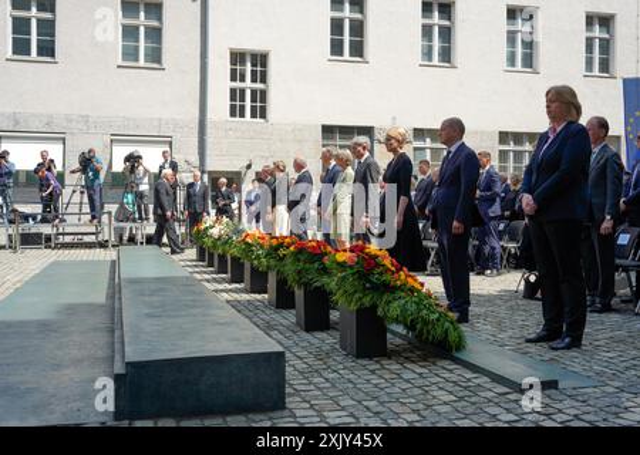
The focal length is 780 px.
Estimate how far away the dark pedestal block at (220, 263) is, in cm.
1393.0
